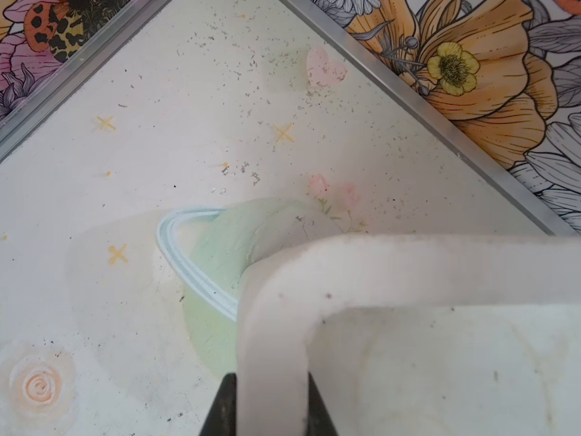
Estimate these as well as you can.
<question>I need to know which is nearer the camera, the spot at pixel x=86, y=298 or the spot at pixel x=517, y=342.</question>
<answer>spot at pixel x=517, y=342</answer>
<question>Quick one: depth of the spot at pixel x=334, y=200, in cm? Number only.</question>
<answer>35.9</answer>
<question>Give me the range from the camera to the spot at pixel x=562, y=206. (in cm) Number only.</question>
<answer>39.2</answer>
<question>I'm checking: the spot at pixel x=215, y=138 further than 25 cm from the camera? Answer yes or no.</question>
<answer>Yes.</answer>
